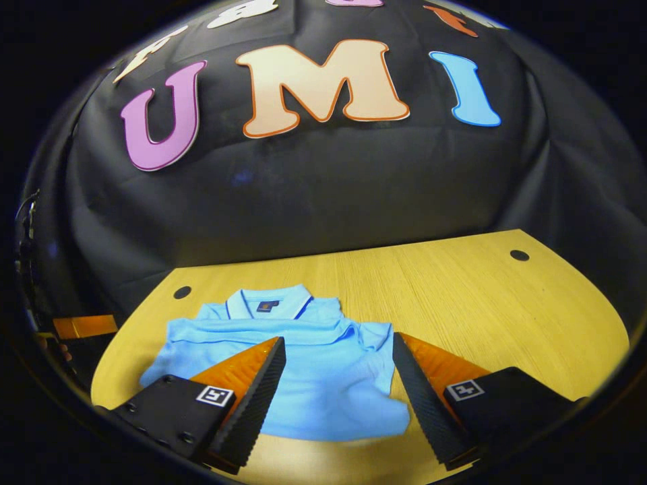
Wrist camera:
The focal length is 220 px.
Compute the depth of the shirt at [311, 364] in camera coordinates. Maybe 9 inches.
How far is the spot at pixel [238, 141] from where the picture was taken? Its depth is about 15 inches.
What's the range from the camera to the spot at pixel [364, 369]? 9 inches or so.
depth of the spot at pixel [474, 356] The spot at pixel [474, 356] sits about 7 inches away.
Estimate depth: the spot at pixel [282, 108]. I'd say 14 inches.
Where along the depth axis is the spot at pixel [418, 182], counting from the camera? About 17 inches.
